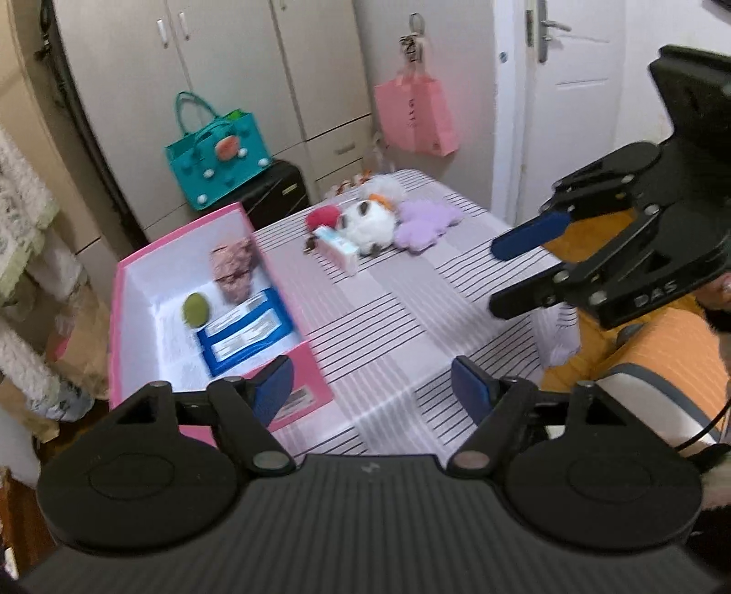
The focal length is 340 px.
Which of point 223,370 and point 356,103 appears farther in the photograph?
point 356,103

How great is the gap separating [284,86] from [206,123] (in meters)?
0.316

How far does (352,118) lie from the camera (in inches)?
52.45

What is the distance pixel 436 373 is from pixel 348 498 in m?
0.318

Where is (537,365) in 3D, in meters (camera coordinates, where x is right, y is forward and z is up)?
(0.225, 0.407, -0.112)

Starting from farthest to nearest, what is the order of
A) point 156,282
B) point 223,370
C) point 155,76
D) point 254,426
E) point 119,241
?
point 119,241 > point 155,76 > point 156,282 > point 223,370 > point 254,426

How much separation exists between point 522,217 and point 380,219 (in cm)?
95.6

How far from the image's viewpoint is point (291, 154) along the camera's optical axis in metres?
1.244

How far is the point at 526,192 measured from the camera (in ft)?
3.695

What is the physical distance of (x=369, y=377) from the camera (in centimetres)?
35.8

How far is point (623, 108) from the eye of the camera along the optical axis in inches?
45.42

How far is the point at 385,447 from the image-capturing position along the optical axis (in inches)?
13.07

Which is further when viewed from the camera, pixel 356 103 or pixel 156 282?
pixel 356 103

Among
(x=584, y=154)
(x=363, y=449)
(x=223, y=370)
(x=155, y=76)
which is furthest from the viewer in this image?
(x=584, y=154)

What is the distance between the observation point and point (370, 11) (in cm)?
101.5

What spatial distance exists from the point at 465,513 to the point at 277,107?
1.296 m

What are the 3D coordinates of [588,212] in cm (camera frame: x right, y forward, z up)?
(13.9, 17.9, 4.4)

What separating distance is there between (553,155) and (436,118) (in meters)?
0.493

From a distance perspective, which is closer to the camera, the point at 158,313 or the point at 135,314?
the point at 135,314

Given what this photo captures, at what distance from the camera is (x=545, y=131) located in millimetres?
988

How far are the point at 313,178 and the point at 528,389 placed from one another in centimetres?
138.9

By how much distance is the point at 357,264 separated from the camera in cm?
46.6

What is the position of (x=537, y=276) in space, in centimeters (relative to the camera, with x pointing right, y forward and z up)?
(8.8, 16.4, 0.3)
